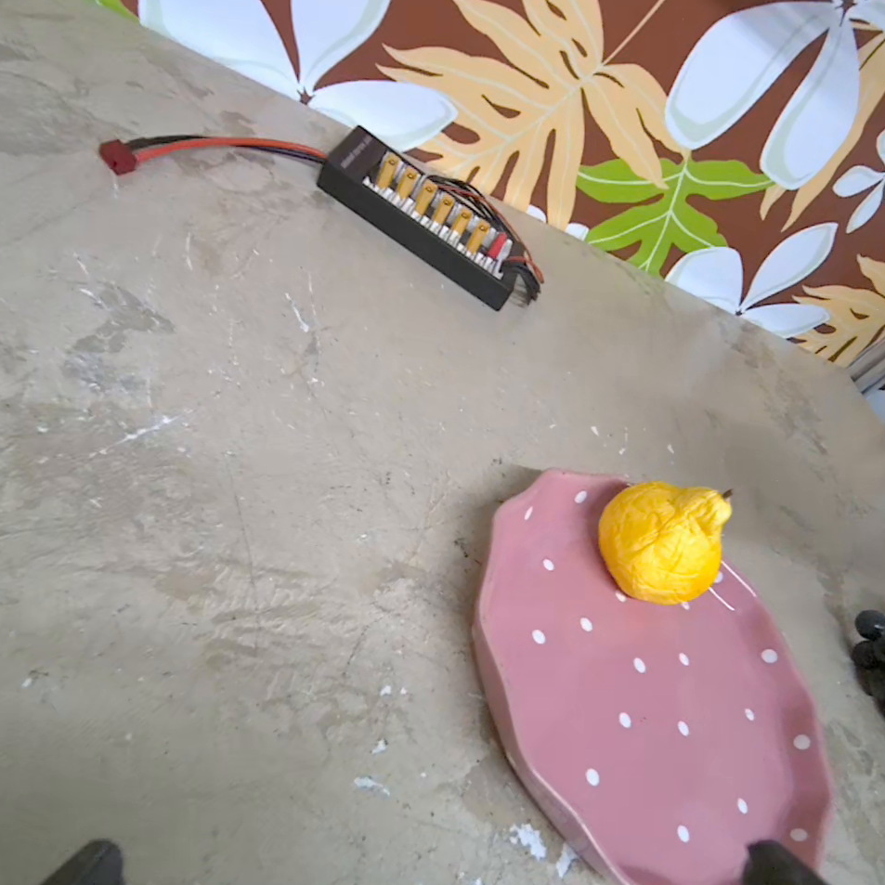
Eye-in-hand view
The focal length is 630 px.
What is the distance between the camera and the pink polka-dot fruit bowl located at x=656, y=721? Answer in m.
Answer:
approximately 0.278 metres
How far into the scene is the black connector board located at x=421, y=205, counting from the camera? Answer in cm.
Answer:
approximately 40.9 centimetres
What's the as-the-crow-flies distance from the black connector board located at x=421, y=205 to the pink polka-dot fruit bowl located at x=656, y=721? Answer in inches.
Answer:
approximately 12.8 inches
